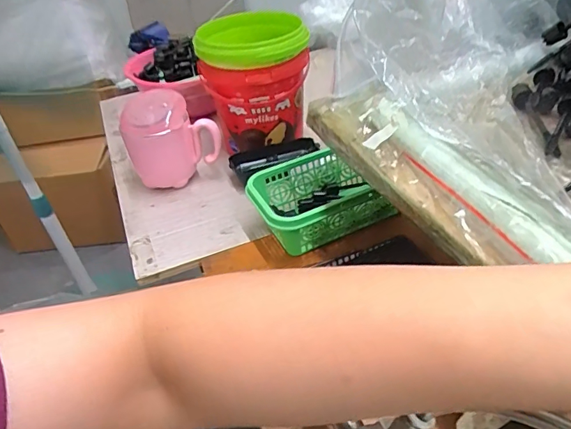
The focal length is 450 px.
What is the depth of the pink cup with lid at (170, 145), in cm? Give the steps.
Endpoints: (120, 133), (221, 133)
Real size ≈ 12.1 cm
Size in the image = 221 − 120 = 101 px
Distance = focal length × real size ÷ size in the image = 450 × 12.1 ÷ 101 = 53.9 cm
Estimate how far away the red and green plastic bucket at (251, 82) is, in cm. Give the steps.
Endpoints: (251, 11), (251, 149)
Real size ≈ 17.3 cm
Size in the image = 149 − 11 = 138 px
Distance = focal length × real size ÷ size in the image = 450 × 17.3 ÷ 138 = 56.4 cm
